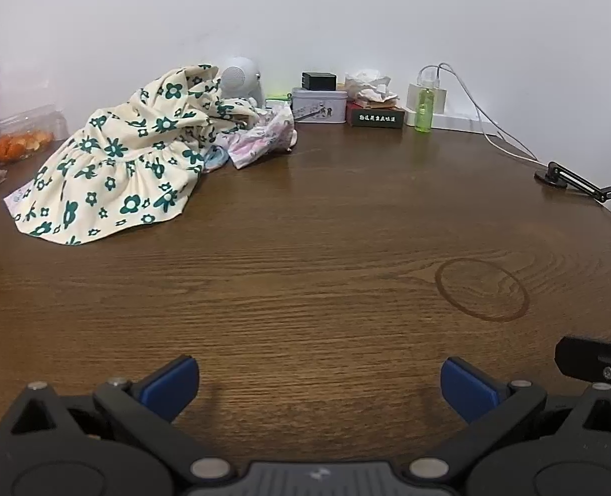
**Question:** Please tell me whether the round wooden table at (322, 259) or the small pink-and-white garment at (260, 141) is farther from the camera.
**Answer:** small pink-and-white garment

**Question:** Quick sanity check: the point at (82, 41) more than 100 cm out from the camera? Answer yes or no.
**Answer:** no

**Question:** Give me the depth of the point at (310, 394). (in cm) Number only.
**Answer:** 18.3

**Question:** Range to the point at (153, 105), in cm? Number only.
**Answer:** 43.8

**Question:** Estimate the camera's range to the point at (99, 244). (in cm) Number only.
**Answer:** 30.8

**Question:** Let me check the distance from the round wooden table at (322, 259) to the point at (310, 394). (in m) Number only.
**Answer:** 0.127

